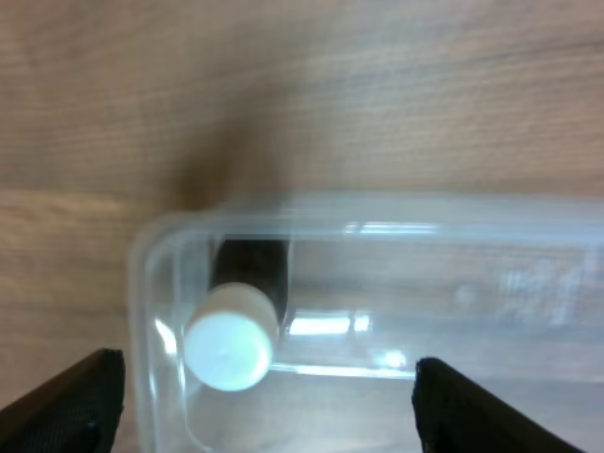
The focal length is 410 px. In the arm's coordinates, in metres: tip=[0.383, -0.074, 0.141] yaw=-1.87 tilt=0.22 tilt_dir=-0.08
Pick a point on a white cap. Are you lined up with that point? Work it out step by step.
White cap: at (233, 327)
Where the gripper would land: (269, 313)
Offset right in the image ≈ -0.010 m
Offset up in the image ≈ -0.004 m
Image right, in the arm's axes = (cos(yaw), sin(yaw)) = (cos(-1.87), sin(-1.87)) = (-0.295, -0.956)
Image up, in the arm's axes = (-sin(yaw), cos(yaw)) = (0.956, -0.295)
Move = offset right * image right + offset up * image up = -0.010 * (-0.295, -0.956) + (-0.004) * (0.956, -0.295) = (-0.001, 0.011) m
New position = tip + move = (0.383, -0.074) + (-0.001, 0.011) = (0.382, -0.063) m
Distance to move = sqrt((-0.001)^2 + 0.011^2) = 0.011 m
Lined up (within 0.02 m)? 0.011 < 0.02, so yes
